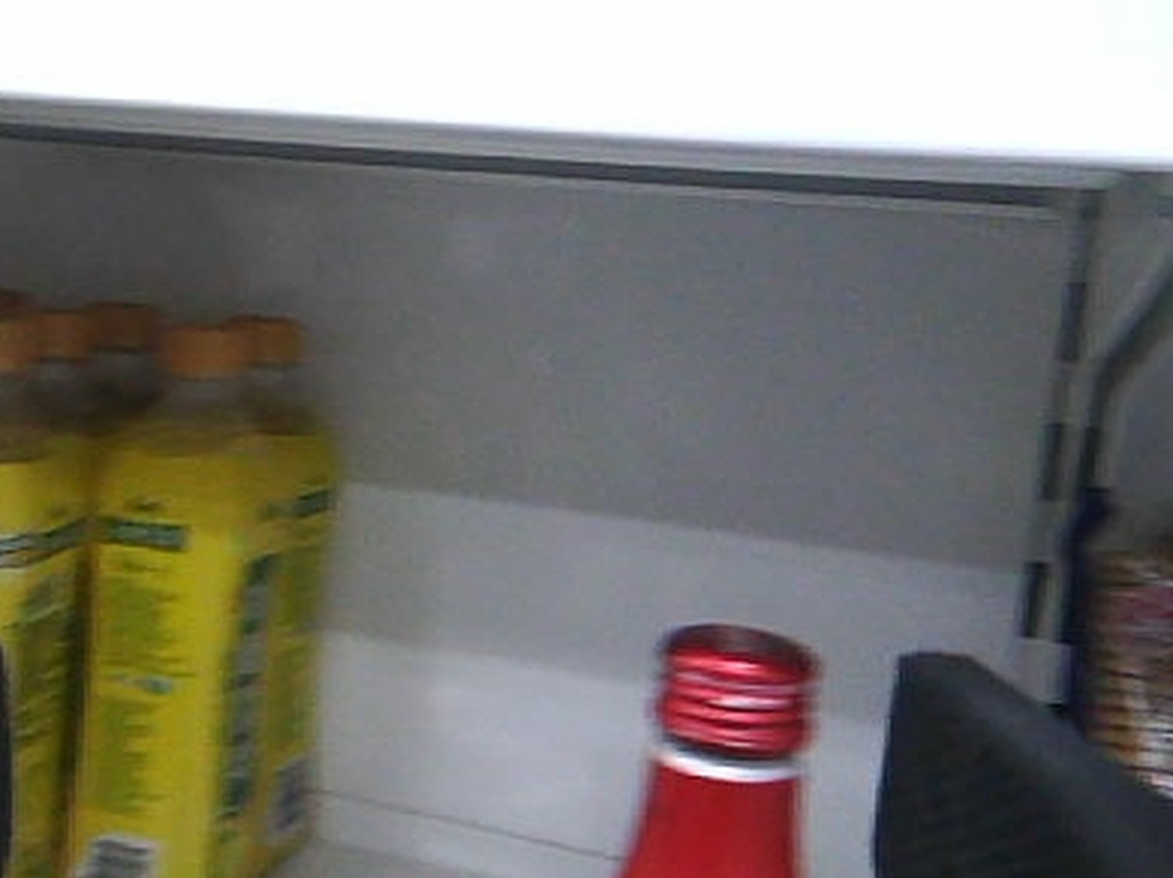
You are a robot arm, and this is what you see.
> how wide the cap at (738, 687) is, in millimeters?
27 millimeters
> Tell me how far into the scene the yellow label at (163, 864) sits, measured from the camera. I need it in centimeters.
49.8 centimeters
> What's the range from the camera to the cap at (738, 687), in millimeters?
262 millimeters
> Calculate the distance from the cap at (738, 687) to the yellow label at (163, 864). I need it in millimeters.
298 millimeters
